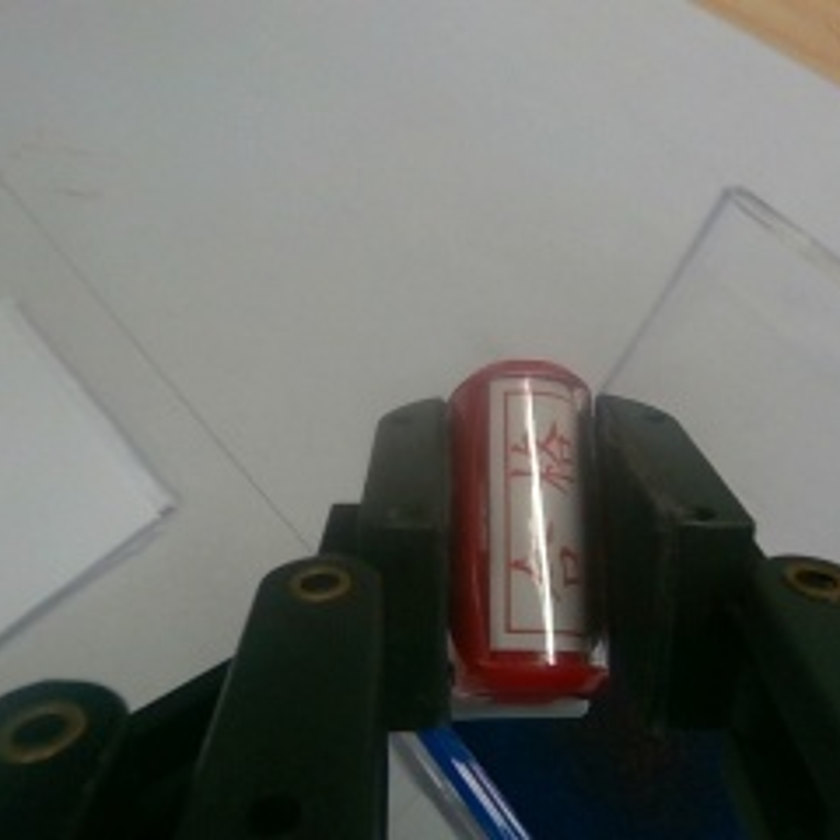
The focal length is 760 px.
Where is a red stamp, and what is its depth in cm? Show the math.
Position in the image: (519, 526)
Opposite edges: (530, 362), (530, 705)
Size in pixels = 705 − 362 = 343 px
True size ≈ 4.0 cm
Distance = focal length × true size / size in pixels = 760 × 4.0 / 343 = 8.9 cm
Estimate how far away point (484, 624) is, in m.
0.08
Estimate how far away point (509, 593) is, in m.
0.08
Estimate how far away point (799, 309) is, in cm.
26.6
